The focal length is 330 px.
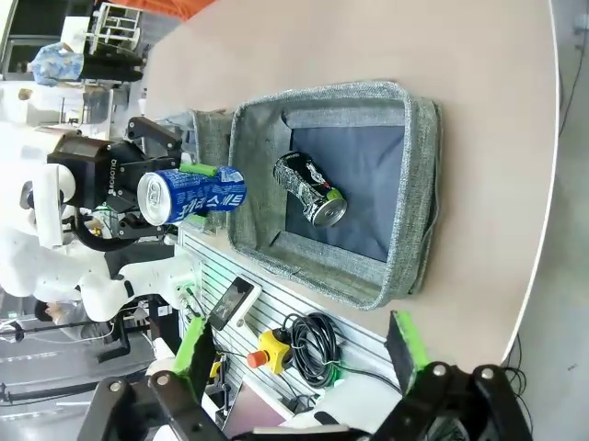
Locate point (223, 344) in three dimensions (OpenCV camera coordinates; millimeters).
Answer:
(-229, 371, 995)

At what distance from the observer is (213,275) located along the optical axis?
1.016m

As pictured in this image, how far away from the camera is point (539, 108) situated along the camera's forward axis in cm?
23.9

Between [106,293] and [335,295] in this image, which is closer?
[335,295]

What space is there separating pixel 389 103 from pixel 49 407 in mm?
4547

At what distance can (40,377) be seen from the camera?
117.24 inches

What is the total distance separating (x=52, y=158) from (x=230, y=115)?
359mm

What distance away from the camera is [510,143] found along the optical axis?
0.268 meters

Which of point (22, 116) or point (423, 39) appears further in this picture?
point (22, 116)

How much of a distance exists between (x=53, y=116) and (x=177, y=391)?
6.027 m

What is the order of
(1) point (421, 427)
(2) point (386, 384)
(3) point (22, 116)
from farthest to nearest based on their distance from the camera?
(3) point (22, 116), (2) point (386, 384), (1) point (421, 427)

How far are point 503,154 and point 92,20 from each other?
18.680 ft

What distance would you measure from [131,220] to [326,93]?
0.850 feet

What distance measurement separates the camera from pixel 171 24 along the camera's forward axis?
3.279 meters

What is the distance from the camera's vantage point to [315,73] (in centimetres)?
45.3

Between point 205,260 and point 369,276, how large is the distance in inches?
30.22

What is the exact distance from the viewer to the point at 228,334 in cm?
96.5

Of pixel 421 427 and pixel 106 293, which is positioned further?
pixel 106 293

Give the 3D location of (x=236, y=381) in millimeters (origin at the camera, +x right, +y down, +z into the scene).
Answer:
(-183, 478, 941)

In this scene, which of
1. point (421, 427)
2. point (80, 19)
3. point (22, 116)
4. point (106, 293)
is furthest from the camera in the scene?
point (22, 116)

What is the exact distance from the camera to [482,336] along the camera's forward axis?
30.0cm

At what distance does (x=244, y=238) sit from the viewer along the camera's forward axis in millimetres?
503

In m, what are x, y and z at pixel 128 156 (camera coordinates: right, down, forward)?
(-0.178, -0.076, 0.317)
